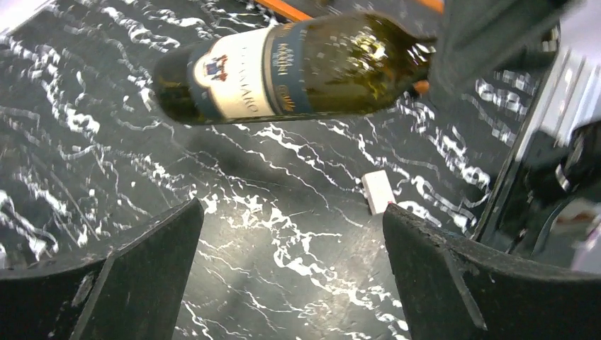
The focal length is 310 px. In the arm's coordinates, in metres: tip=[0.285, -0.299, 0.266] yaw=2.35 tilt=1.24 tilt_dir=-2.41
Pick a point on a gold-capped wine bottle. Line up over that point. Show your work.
Gold-capped wine bottle: pixel (328, 66)
Going straight down, the gripper lands at: (263, 256)
Error right in the picture ≈ 0.027 m
Error up in the picture ≈ 0.101 m
Picture right, in the arm's axes = (cos(yaw), sin(yaw)) = (cos(2.35), sin(2.35)) = (-0.703, 0.711)
Picture up, in the arm's axes = (-sin(yaw), cos(yaw)) = (-0.711, -0.703)
Move = error right × picture right + error up × picture up = 0.027 × (-0.703, 0.711) + 0.101 × (-0.711, -0.703) = (-0.091, -0.052) m
Goal = tip + move = (0.285, -0.299) + (-0.091, -0.052) = (0.194, -0.351) m
Length of the move = √((-0.091)² + (-0.052)²) = 0.105 m
Lined up already (within 0.02 m)? 0.105 ≥ 0.02, so no
